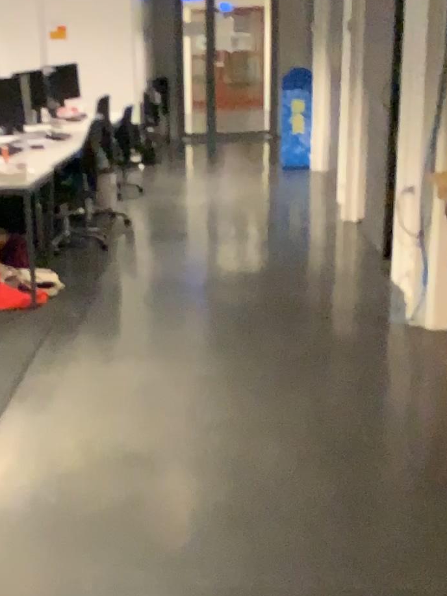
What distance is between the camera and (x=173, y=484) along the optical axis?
11.6 ft

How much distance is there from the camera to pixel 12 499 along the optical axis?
3416 mm

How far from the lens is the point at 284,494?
345 centimetres

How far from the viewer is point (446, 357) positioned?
493 cm

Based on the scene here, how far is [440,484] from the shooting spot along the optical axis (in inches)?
139

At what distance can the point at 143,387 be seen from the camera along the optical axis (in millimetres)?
4493

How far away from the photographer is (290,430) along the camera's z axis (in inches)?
158

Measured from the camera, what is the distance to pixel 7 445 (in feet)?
12.7
